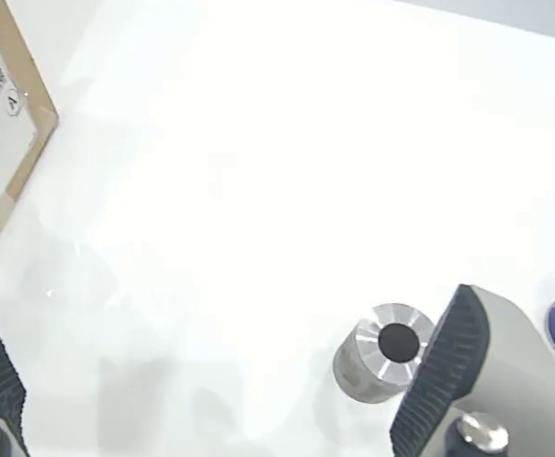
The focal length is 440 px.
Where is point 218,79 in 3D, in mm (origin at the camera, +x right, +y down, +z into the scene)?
(-44, -102, 325)

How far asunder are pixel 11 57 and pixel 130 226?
4.39 inches

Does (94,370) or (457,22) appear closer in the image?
(94,370)

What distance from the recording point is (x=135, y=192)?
10.91 inches

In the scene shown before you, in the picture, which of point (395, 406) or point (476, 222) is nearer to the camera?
point (395, 406)

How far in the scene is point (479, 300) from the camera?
0.095 m

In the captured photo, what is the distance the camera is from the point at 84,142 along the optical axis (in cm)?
29.2

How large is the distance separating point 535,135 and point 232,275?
231 mm

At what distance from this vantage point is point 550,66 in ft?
1.156

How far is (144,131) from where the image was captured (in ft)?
0.983

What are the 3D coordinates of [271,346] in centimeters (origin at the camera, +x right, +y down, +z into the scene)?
(-0.5, 6.9, 23.8)

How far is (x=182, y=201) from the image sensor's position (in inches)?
10.89

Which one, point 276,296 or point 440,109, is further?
point 440,109

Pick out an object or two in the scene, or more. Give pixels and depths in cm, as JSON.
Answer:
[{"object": "table", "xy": [258, 108], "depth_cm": 31.4}]

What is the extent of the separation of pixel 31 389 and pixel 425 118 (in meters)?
0.298

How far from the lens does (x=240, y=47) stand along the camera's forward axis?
341 millimetres

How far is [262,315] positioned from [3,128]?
0.588ft

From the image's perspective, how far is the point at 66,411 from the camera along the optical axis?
0.213 m
